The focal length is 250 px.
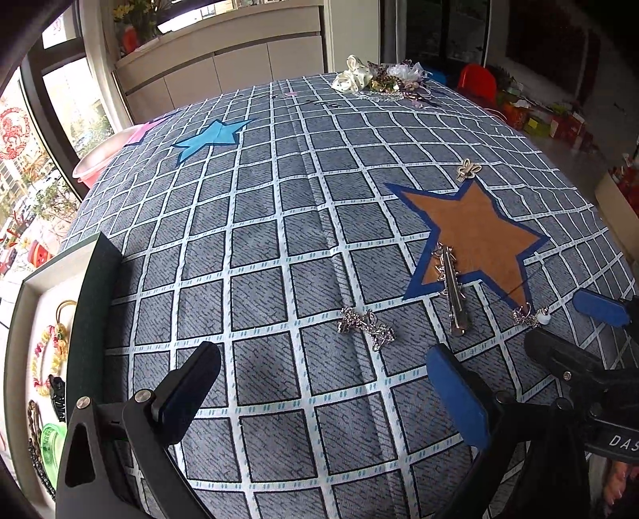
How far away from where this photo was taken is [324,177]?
0.200m

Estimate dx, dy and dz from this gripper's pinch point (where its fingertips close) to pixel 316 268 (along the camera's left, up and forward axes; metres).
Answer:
(0.003, 0.038, 0.021)

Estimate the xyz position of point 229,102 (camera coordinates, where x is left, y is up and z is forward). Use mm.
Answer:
(181, 335, 372)

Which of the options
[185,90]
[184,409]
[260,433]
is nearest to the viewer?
[184,409]

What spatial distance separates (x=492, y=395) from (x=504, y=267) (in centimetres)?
12.0

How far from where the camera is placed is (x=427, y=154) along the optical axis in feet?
0.723

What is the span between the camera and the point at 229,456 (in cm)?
9.4

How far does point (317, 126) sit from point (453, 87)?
5.296 feet

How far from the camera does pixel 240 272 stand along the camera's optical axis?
0.153 m

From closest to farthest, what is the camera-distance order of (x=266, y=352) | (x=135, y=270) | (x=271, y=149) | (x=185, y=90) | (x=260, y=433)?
(x=260, y=433) → (x=266, y=352) → (x=135, y=270) → (x=271, y=149) → (x=185, y=90)

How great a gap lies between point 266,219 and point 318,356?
0.355ft

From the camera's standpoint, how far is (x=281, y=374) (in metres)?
0.118

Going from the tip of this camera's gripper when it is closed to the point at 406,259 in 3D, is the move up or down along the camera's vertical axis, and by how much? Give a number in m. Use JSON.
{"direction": "up", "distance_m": 0.043}

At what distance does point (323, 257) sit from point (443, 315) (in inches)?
3.22

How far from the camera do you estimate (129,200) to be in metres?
0.220

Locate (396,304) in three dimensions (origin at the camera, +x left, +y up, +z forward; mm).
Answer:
(-42, -18, 135)

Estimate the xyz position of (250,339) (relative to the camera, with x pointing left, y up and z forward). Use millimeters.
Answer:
(40, -37, 129)

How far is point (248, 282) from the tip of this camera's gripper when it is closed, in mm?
57

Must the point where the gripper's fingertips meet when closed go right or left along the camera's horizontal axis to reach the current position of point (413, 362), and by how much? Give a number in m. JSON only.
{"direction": "right", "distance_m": 0.047}

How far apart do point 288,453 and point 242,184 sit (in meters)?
0.209

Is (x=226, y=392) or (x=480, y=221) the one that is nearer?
(x=226, y=392)

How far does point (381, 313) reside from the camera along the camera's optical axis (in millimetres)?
132

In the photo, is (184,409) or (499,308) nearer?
(184,409)

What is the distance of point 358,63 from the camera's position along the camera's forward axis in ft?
1.064

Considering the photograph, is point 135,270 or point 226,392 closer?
point 226,392

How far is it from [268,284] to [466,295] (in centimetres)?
12.3

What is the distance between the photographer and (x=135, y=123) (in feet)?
2.977
